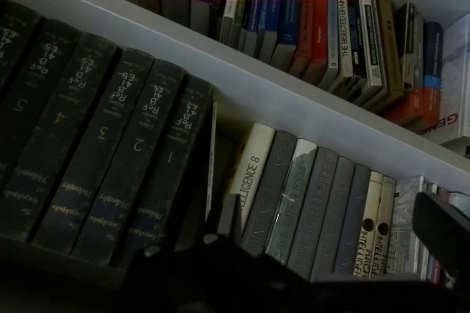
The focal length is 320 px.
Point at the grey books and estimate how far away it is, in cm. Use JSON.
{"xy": [326, 180], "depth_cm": 55.7}
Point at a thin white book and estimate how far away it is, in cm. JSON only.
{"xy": [257, 156], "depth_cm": 54.4}
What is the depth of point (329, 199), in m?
0.56
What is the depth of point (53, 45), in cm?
43.5
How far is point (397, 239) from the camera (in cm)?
56.3
